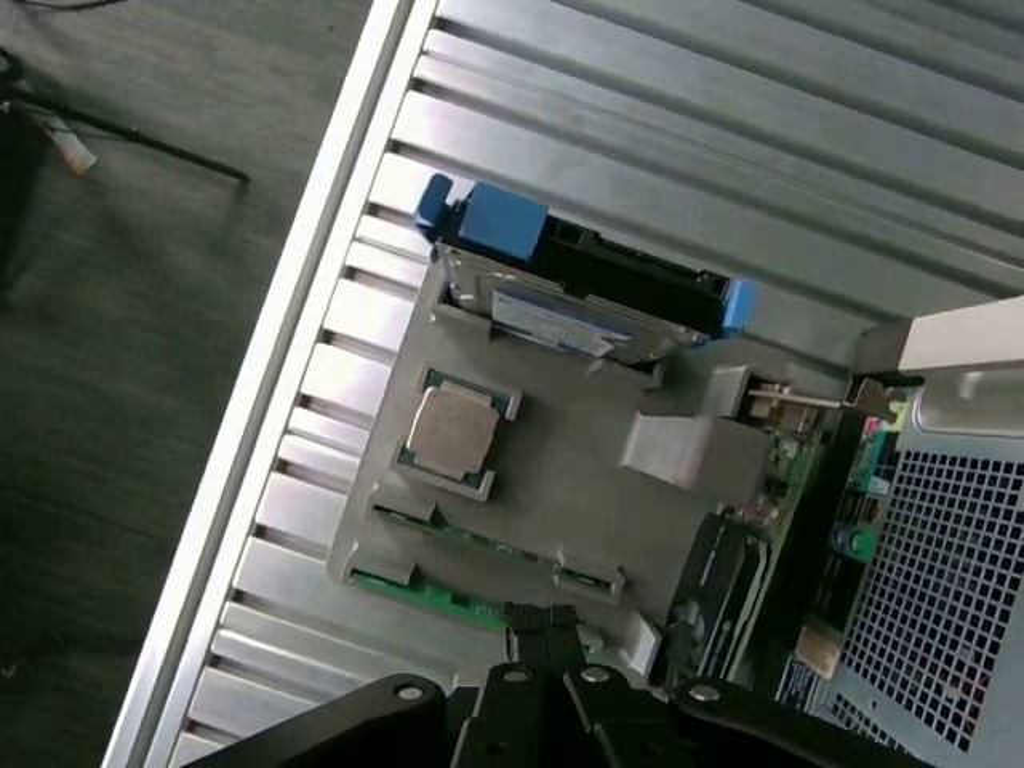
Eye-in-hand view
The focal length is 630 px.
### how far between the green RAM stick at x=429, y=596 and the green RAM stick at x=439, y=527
about 3.8cm

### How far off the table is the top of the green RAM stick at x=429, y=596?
about 3.1cm

